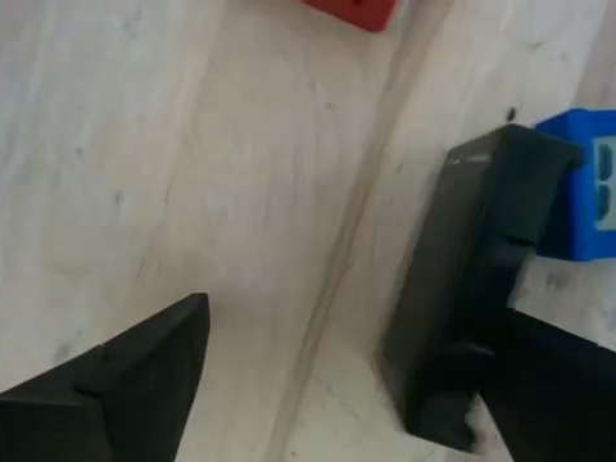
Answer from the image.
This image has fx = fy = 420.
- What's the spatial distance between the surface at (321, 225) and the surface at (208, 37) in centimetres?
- 6.0 centimetres
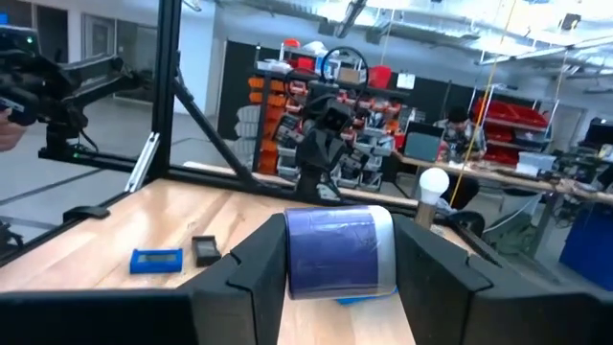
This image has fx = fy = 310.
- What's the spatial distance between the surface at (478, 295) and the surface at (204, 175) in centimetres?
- 75.9 centimetres
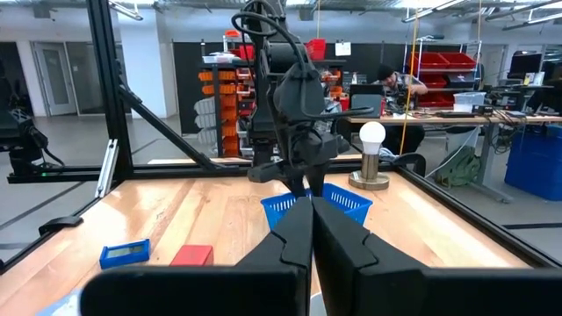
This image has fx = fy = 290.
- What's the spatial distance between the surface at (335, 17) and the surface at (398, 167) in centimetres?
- 402.0 centimetres
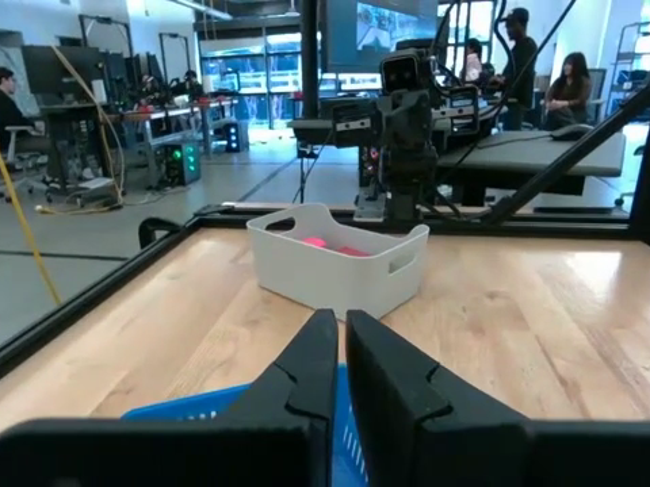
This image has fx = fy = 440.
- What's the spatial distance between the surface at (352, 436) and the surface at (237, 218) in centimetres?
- 56.7 centimetres
